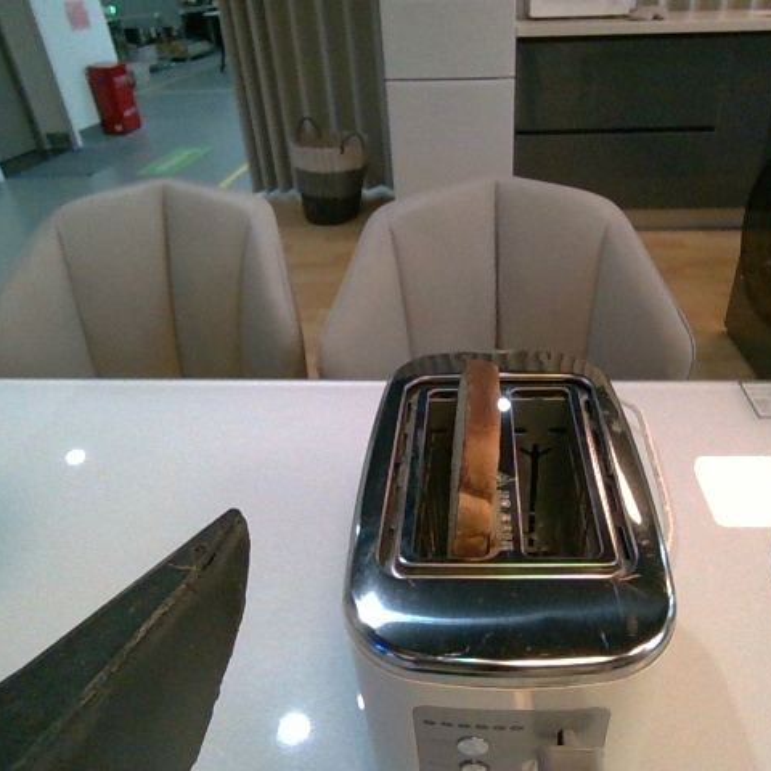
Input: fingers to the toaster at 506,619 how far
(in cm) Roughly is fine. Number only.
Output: 19
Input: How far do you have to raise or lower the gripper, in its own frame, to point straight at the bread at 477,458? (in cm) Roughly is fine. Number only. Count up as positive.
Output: -11
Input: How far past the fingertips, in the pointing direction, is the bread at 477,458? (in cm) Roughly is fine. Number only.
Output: 18
